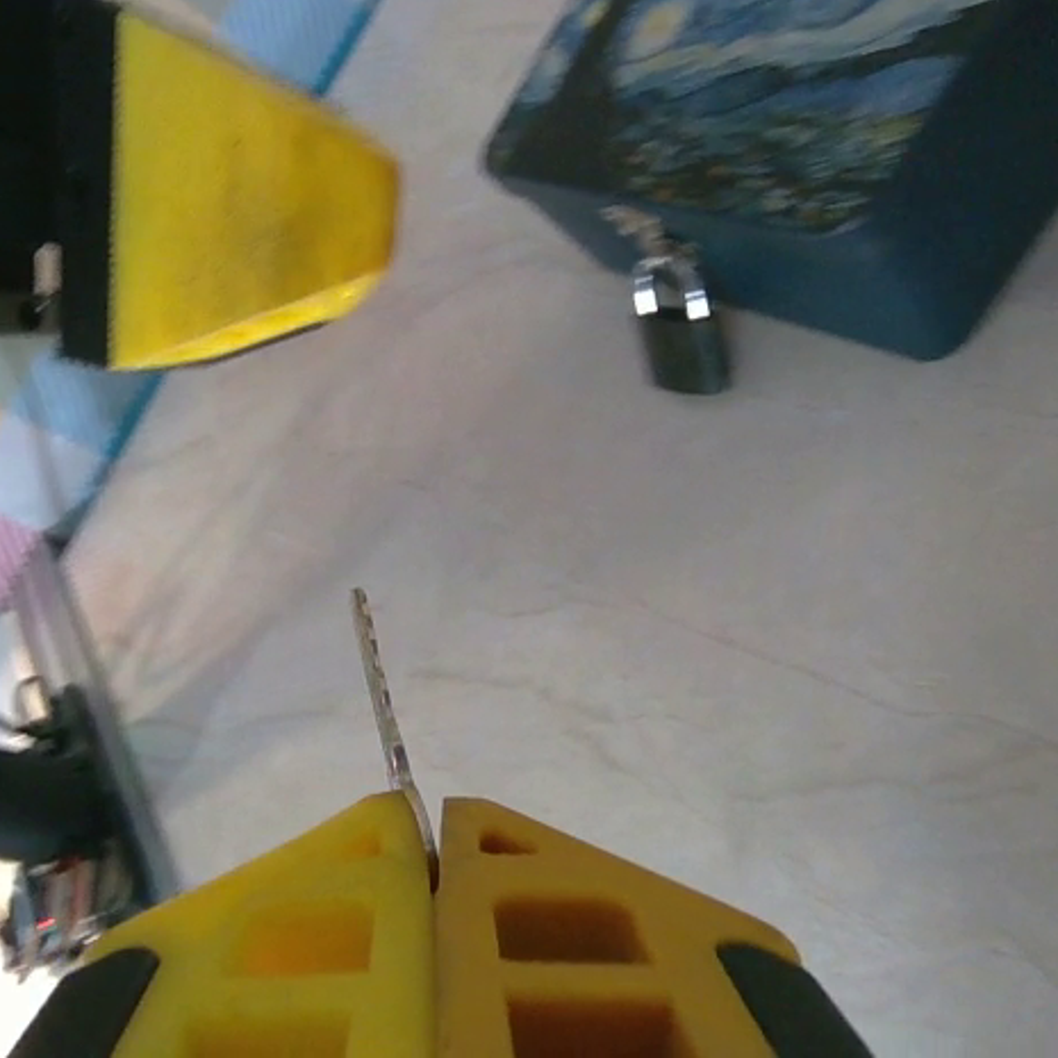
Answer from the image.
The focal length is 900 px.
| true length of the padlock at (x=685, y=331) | 5 centimeters |
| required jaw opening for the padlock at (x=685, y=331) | 3 centimeters |
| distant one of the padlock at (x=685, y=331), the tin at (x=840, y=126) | The padlock |
